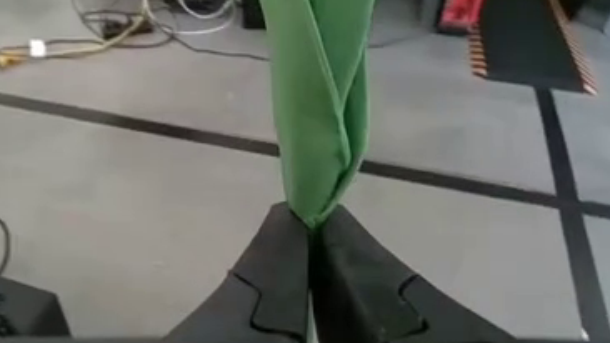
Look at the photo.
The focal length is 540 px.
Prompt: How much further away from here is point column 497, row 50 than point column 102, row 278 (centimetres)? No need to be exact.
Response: 112 cm.

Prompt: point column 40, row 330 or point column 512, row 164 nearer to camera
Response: Point column 40, row 330.

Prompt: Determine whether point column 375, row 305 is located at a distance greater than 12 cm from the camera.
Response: No.

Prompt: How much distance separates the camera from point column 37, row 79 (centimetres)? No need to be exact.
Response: 217 cm.

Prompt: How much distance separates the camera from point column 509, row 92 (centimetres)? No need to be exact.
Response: 233 cm.

